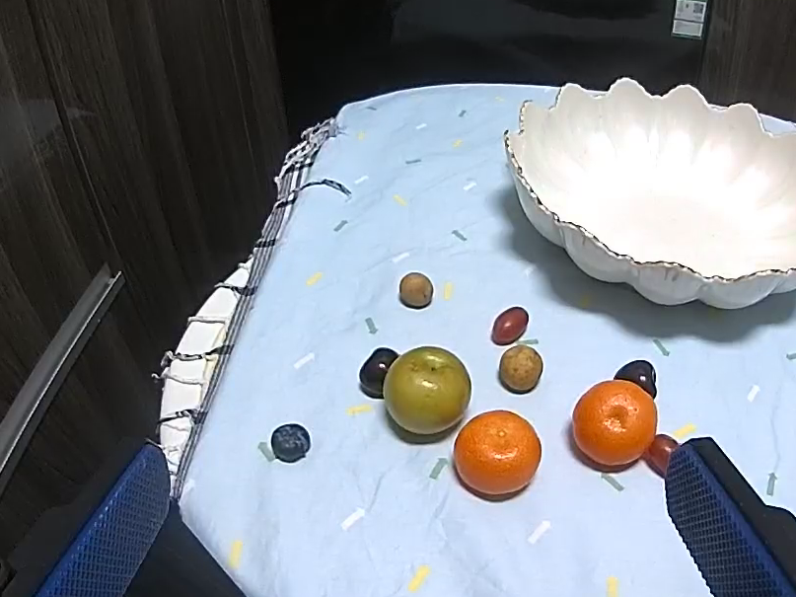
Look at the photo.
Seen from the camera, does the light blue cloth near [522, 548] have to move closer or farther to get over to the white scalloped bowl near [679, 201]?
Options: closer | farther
farther
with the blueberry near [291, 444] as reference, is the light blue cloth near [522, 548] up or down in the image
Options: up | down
down
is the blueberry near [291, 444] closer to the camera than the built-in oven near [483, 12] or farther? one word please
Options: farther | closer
closer
